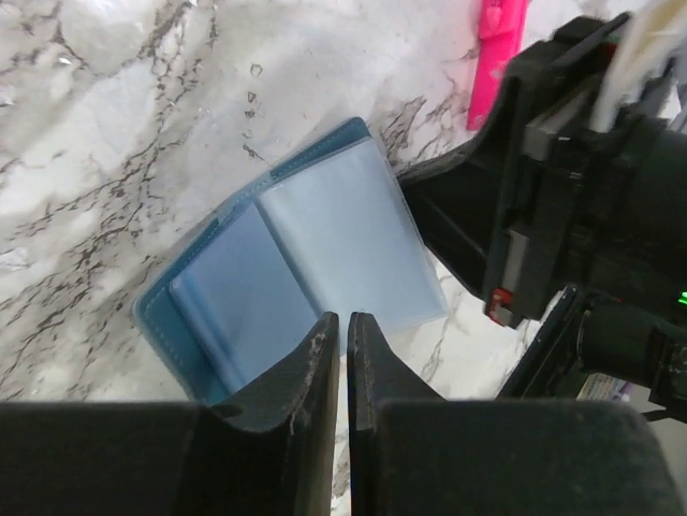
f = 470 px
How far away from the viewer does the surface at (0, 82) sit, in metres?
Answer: approximately 0.160 m
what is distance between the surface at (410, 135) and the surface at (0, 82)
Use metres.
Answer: approximately 0.182 m
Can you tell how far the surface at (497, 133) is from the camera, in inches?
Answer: approximately 5.9 in
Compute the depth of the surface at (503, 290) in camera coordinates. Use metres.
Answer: approximately 0.170 m
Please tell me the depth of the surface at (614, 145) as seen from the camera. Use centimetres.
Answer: approximately 12.6 cm
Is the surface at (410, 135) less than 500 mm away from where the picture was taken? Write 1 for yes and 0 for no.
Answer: 1
